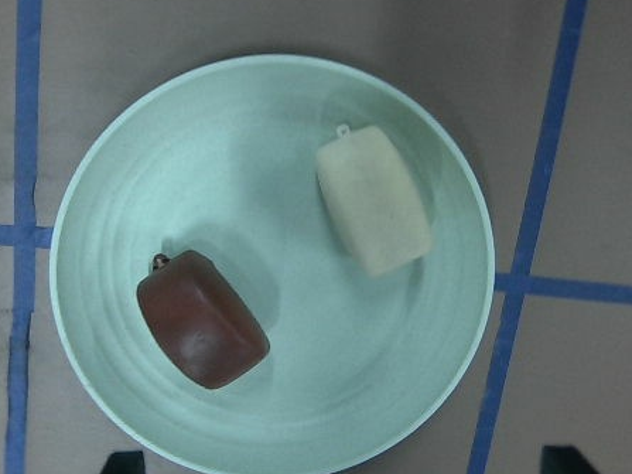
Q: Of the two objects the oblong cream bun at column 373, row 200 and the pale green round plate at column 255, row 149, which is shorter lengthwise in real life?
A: The oblong cream bun.
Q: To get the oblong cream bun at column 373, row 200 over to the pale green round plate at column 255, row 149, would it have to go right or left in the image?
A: Left.
